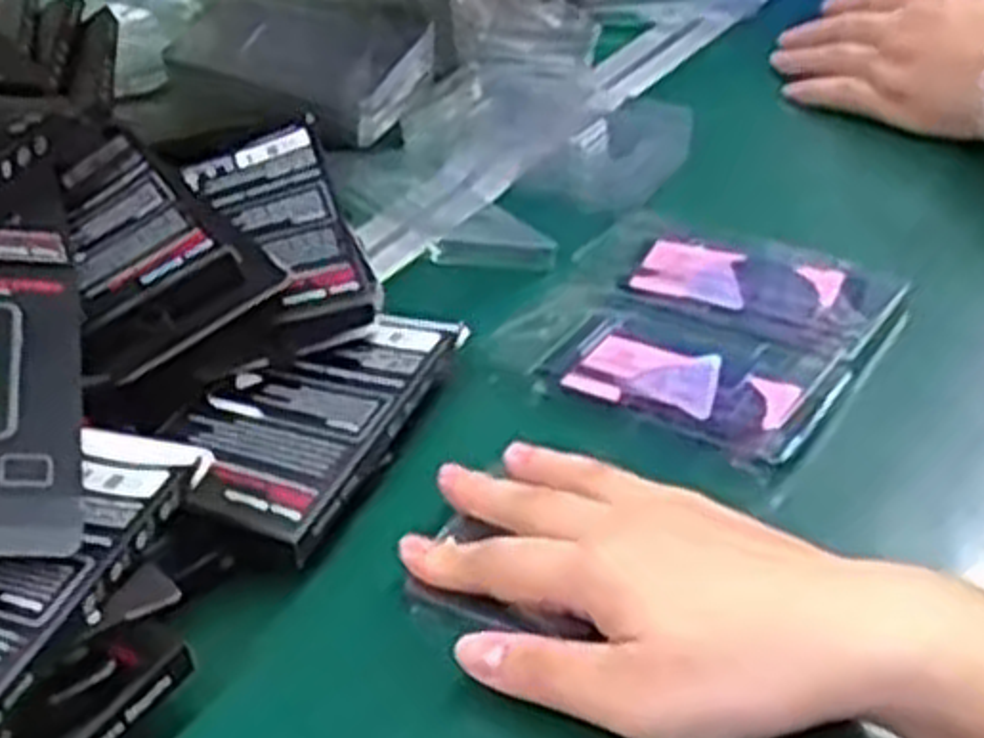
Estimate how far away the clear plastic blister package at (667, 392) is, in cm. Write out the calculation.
Edge pixels: (527, 309), (819, 429)
Physical size ≈ 12.6 cm
Apparent size = sqrt((819 - 527)^2 + (429 - 309)^2) = 316 px
Focal length ≈ 1360 px
Distance from the camera = focal length * physical size / apparent size = 1360 * 12.6 / 316 = 54.2 cm
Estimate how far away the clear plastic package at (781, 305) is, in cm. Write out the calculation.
Edge pixels: (640, 243), (895, 315)
Physical size ≈ 11.2 cm
Apparent size = sqrt((895 - 640)^2 + (315 - 243)^2) = 265 px
Distance from the camera = focal length * physical size / apparent size = 1360 * 11.2 / 265 = 57.5 cm
